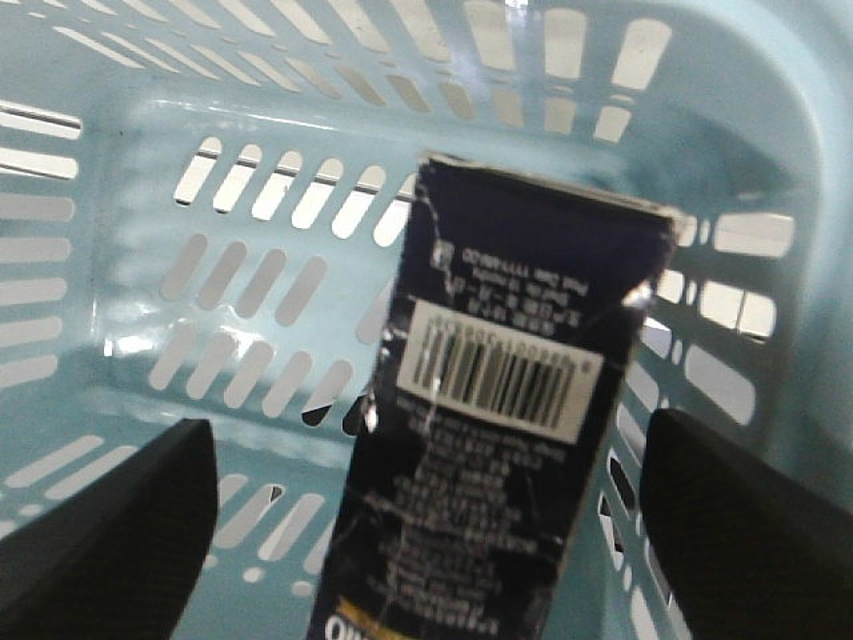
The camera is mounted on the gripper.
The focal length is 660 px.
how far do the fingers have to go forward to get to the light blue basket at (167, 294)
About 173 mm.
Looking at the image, is the light blue basket at (167, 294) situated on the gripper's left or right?
Left.
